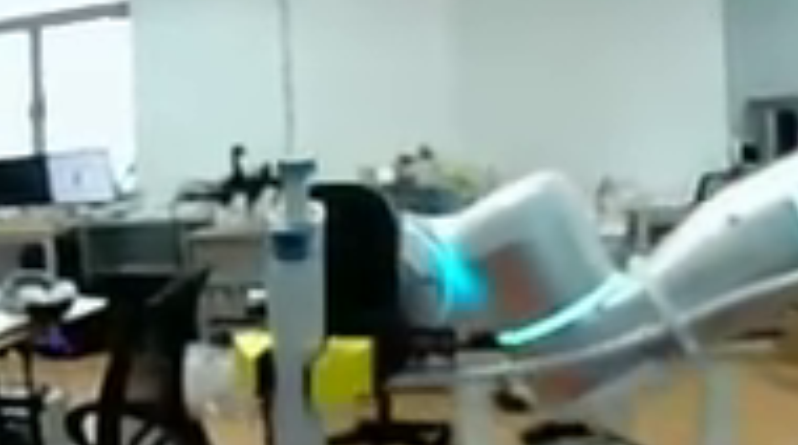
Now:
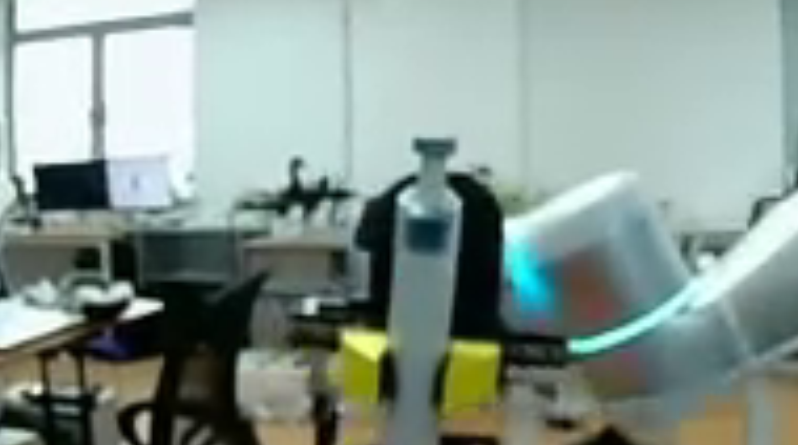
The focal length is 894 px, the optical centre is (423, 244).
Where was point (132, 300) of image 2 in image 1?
[76, 298]
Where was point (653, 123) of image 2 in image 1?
[595, 101]
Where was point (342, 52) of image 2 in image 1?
[279, 38]
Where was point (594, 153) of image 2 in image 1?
[534, 136]
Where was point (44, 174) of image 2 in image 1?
out of view
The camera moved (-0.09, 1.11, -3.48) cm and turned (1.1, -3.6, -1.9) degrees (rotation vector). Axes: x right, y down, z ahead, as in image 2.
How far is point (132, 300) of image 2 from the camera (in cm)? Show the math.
Match in image 1: (76, 298)
Lens distortion: too large to triangulate
Depth by eye ≈ 229.1 cm
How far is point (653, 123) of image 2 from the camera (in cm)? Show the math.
Match in image 1: (595, 101)
Lens distortion: small
Corrected for the turn = (595, 101) rotated by (-1.1, 3.6, 1.9) degrees = (658, 123)
Disparity in x = 658 − 653 = 5 px, too small to triangulate
Depth by eye ≈ 506.1 cm
